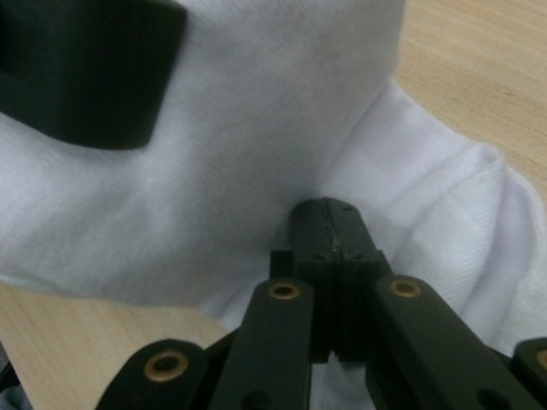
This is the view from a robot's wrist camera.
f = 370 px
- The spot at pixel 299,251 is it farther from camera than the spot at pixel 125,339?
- no
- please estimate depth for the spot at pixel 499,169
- 103 mm, roughly.
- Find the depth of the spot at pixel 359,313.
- It's 73 mm away.
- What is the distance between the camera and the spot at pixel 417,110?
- Roughly 118 mm.
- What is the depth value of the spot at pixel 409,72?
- 124 mm, roughly.
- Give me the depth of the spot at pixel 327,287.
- Depth: 74 mm.
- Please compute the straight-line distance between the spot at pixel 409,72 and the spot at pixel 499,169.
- 44 mm or so.
